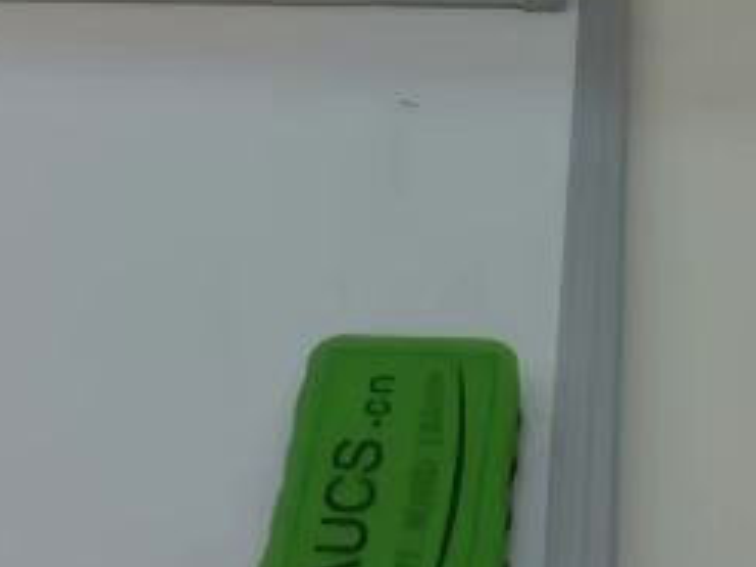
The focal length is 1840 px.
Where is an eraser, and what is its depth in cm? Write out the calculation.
Position in the image: (387, 528)
Edges: (274, 516), (509, 537)
Span in the image = √((509 - 274)² + (537 - 516)²) = 236 px
Real span ≈ 5.8 cm
Distance from the camera = focal length × real span / span in the image = 1840 × 5.8 / 236 = 45.2 cm
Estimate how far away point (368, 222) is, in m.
0.56
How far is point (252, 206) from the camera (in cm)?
57.2
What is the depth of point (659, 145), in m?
0.59
